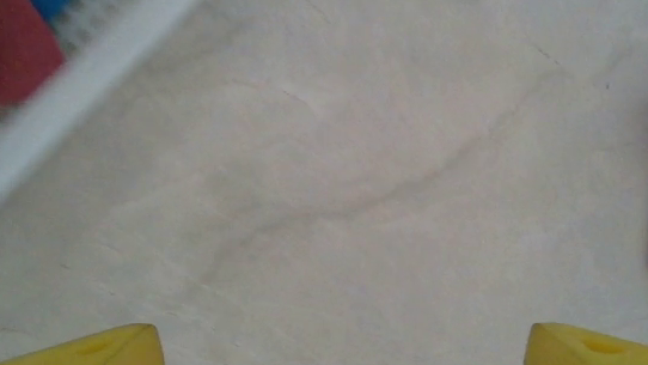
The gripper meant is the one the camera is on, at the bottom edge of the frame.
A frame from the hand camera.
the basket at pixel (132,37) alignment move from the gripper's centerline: Left by 6.9 centimeters, up by 4.4 centimeters.
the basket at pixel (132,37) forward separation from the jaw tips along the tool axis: 9.0 centimeters.
